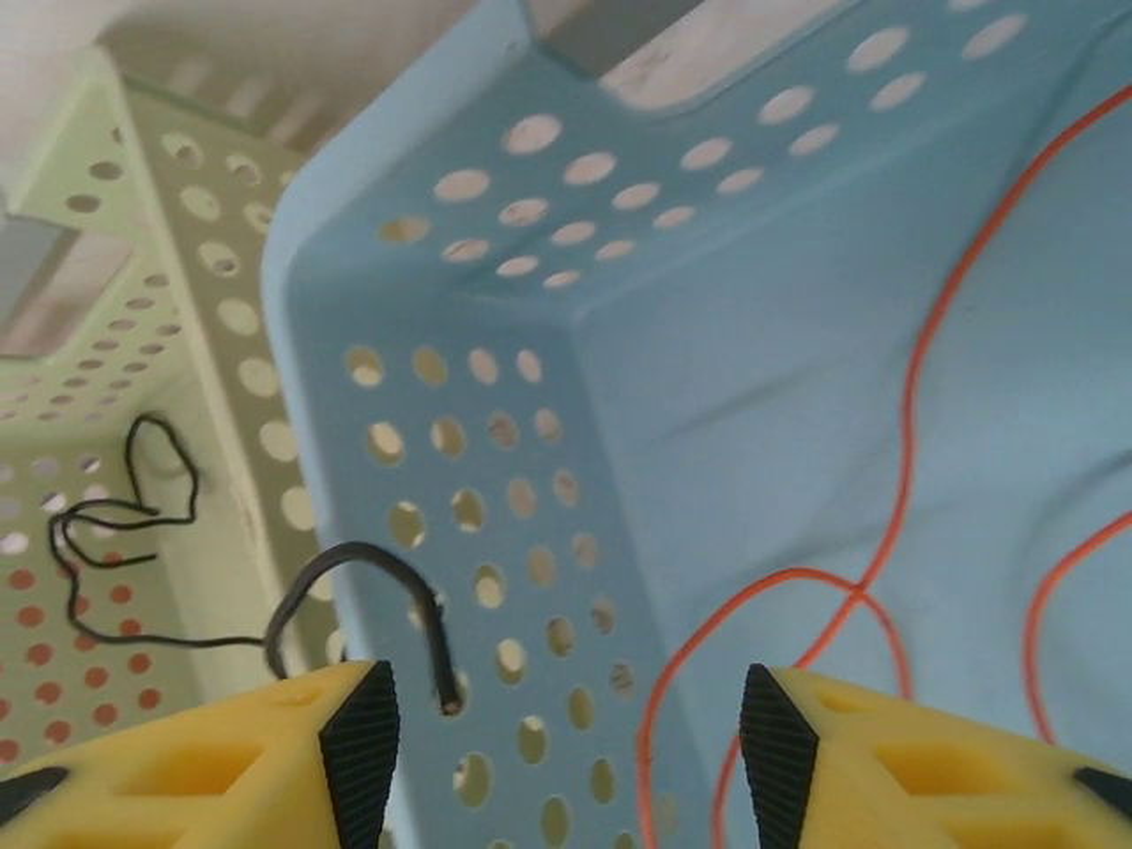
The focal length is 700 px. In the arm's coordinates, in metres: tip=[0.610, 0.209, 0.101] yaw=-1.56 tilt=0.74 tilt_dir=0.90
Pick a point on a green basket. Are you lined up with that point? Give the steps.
Green basket: pixel (135, 163)
Where the gripper would land if lowered vertically: (762, 588)
Error right in the picture: about -0.105 m
Error up in the picture: about 0.090 m
Picture right, in the arm's axes = (cos(yaw), sin(yaw)) = (cos(-1.56), sin(-1.56)) = (0.011, -1.000)
Picture up, in the arm's axes = (-sin(yaw), cos(yaw)) = (1.000, 0.011)
Move = error right * picture right + error up * picture up = -0.105 * (0.011, -1.000) + 0.090 * (1.000, 0.011) = (0.089, 0.106) m
Goal = tip + move = (0.610, 0.209) + (0.089, 0.106) = (0.699, 0.315) m
Distance to move = sqrt(0.089^2 + 0.106^2) = 0.138 m
Lined up (within 0.02 m)? 0.138 >= 0.02, so no
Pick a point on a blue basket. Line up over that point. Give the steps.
Blue basket: pixel (607, 379)
Where the gripper would land if lowered vertically: (762, 588)
Error right in the picture: about -0.038 m
Error up in the picture: about 0.047 m
Picture right, in the arm's axes = (cos(yaw), sin(yaw)) = (cos(-1.56), sin(-1.56)) = (0.011, -1.000)
Picture up, in the arm's axes = (-sin(yaw), cos(yaw)) = (1.000, 0.011)
Move = error right * picture right + error up * picture up = -0.038 * (0.011, -1.000) + 0.047 * (1.000, 0.011) = (0.047, 0.039) m
Goal = tip + move = (0.610, 0.209) + (0.047, 0.039) = (0.657, 0.248) m
Distance to move = sqrt(0.047^2 + 0.039^2) = 0.061 m
Lined up before the move (within 0.02 m)? 0.061 >= 0.02, so no
